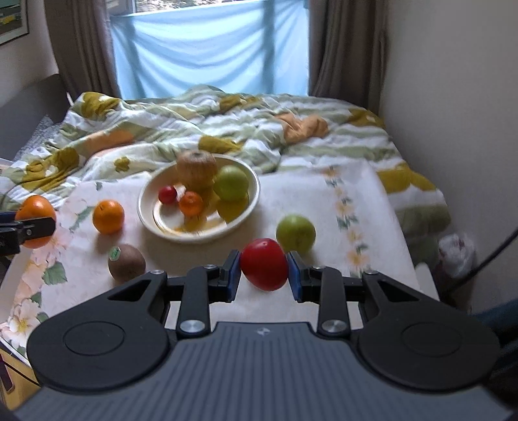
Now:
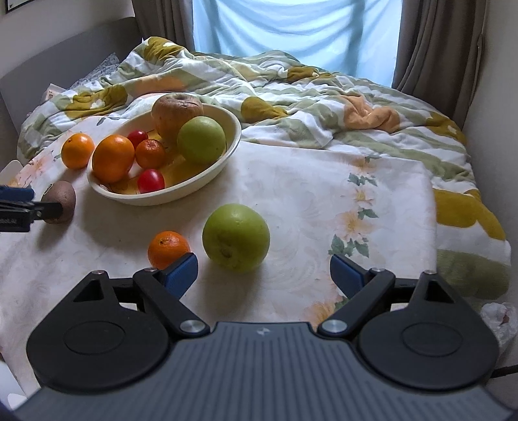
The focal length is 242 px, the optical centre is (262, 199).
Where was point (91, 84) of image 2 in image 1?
[37, 151]
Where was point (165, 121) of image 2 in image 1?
[196, 175]
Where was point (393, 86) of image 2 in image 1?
[310, 93]
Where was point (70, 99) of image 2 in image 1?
[23, 170]
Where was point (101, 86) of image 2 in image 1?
[48, 152]
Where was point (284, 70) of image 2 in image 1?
[215, 103]
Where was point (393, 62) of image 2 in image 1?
[306, 72]
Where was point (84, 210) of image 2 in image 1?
[154, 262]
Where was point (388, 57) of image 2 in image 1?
[300, 68]
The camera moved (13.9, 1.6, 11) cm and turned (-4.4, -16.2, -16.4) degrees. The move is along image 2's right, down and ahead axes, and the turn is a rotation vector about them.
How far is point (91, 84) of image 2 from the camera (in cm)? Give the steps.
Match in image 1: (37, 151)
Lens distortion: too large to triangulate
Estimated depth ≈ 89.0 cm
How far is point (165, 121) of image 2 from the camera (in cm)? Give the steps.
Match in image 1: (196, 175)
Lens distortion: too large to triangulate
Estimated depth ≈ 26.7 cm
